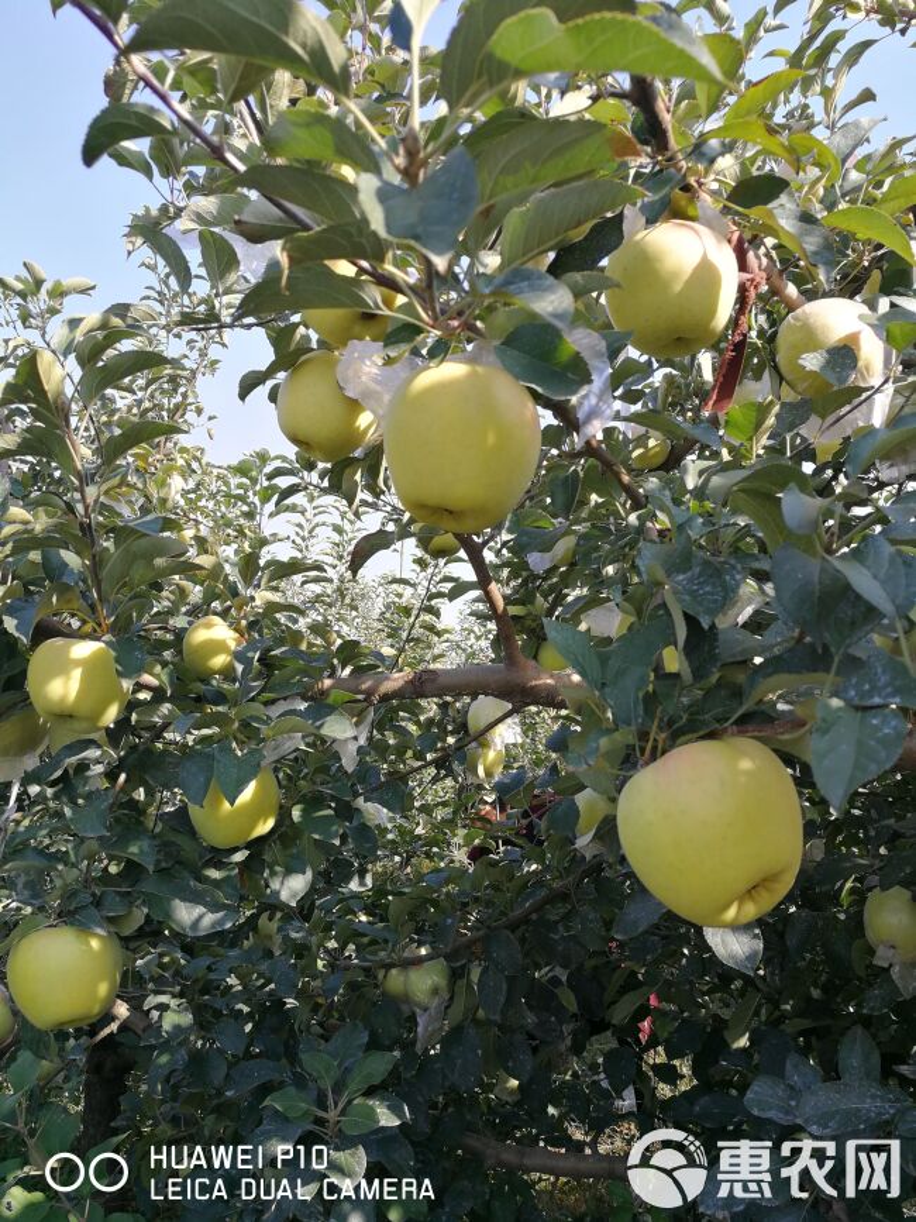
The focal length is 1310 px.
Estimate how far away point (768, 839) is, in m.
0.608
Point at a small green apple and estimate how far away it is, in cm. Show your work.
Pixel: (672, 288)
Endpoints: (643, 351), (702, 226)
Apparent size = sqrt((702 - 643)^2 + (351 - 226)^2) = 138 px
Physical size: about 7.3 cm
Distance = focal length * physical size / apparent size = 1310 * 7.3 / 138 = 69.3 cm
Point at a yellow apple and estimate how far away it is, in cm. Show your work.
Pixel: (713, 830)
Endpoints: (664, 756), (767, 911)
Apparent size = sqrt((767 - 664)^2 + (911 - 756)^2) = 186 px
Physical size: about 8.7 cm
Distance = focal length * physical size / apparent size = 1310 * 8.7 / 186 = 61.3 cm
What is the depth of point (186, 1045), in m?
1.031
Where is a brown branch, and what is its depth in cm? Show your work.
Pixel: (481, 925)
Endpoints: (343, 970), (605, 863)
Apparent size = sqrt((605 - 343)^2 + (970 - 863)^2) = 283 px
Physical size: about 22.0 cm
Distance = focal length * physical size / apparent size = 1310 * 22.0 / 283 = 101.8 cm
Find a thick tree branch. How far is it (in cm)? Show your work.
Pixel: (458, 685)
Endpoints: (312, 688), (582, 685)
Apparent size = sqrt((582 - 312)^2 + (688 - 685)^2) = 270 px
Physical size: about 18.3 cm
Distance = focal length * physical size / apparent size = 1310 * 18.3 / 270 = 88.8 cm
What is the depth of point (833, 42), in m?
0.936
